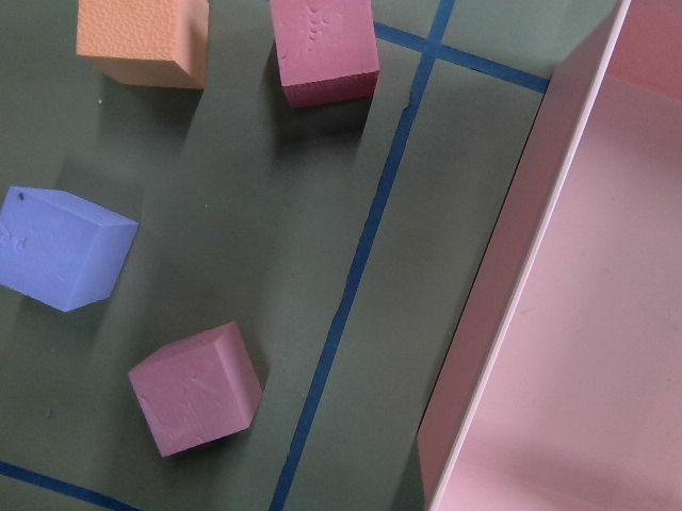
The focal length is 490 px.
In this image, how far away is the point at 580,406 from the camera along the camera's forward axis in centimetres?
36.6

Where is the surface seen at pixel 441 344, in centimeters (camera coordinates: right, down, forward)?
(7.3, 6.7, 36.4)

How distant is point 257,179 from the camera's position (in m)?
0.36

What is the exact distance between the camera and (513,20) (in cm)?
34.8

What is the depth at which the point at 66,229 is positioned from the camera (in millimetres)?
300

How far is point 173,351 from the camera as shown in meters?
0.33

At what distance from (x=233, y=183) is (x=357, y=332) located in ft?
0.46

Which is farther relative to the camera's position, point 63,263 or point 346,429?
point 346,429

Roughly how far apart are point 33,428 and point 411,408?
0.934 feet

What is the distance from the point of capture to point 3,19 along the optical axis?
0.35 metres

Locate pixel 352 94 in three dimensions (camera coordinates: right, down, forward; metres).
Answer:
(0.007, -0.109, 0.336)

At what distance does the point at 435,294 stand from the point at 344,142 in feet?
0.42

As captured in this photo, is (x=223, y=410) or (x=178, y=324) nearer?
(x=223, y=410)

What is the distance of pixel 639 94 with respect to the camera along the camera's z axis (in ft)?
1.15

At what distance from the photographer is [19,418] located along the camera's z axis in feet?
1.21

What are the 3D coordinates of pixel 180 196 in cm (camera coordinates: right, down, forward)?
(-11.7, -4.2, 35.7)

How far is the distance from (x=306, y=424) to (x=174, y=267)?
0.15 meters

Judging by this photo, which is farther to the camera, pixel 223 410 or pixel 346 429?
pixel 346 429

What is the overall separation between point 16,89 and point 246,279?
0.700 feet

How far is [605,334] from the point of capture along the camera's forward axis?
36.2cm

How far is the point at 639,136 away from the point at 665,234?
0.07m
